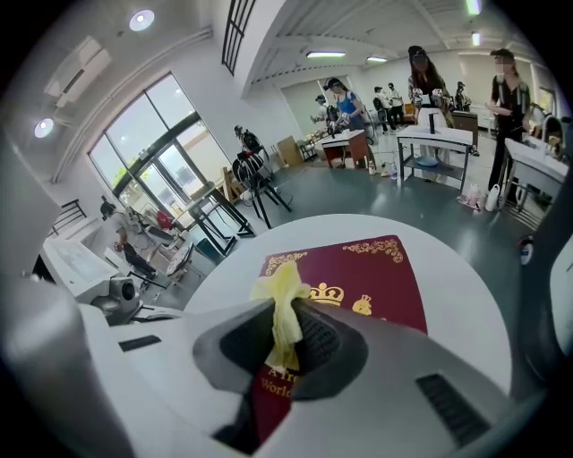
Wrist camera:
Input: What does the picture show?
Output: A gripper holds something thin and yellow over a maroon, gold-decorated item on a round white table, with people standing at workbenches in a large room behind.
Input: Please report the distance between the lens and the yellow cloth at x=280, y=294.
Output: Around 0.1m.
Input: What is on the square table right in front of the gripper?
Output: That table is round, not square, and a maroon item with gold decoration lies on it.
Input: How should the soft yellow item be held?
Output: Gently, with a light pinch.
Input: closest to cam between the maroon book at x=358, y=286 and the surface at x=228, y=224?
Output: The maroon book at x=358, y=286.
